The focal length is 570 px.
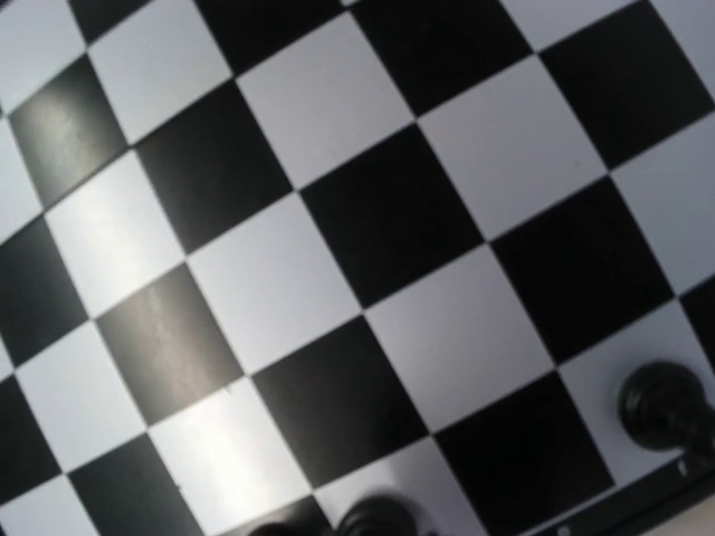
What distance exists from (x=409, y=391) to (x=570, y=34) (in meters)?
0.089

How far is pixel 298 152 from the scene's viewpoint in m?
0.130

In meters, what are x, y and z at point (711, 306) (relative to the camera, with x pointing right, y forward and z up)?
(0.080, 0.115, -0.009)

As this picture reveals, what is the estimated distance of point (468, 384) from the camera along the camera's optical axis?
4.87 inches

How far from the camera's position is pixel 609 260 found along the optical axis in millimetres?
119

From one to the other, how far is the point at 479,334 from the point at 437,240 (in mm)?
23

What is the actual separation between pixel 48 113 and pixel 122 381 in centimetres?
7.5

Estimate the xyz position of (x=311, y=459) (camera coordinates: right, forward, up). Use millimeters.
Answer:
(-10, 130, -45)

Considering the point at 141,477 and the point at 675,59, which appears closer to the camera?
the point at 675,59

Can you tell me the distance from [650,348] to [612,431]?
0.020 meters

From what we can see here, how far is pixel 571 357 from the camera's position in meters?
0.120

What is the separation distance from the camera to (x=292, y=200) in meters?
0.130

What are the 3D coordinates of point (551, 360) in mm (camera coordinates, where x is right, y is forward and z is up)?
(44, 121, -20)

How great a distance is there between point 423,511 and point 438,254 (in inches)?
2.34

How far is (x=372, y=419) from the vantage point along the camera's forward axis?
0.417ft

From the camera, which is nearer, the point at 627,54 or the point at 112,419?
the point at 627,54

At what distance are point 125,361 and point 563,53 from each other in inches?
5.07

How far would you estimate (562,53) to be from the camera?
0.120 metres

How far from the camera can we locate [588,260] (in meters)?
0.120

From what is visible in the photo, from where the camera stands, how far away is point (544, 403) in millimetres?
121
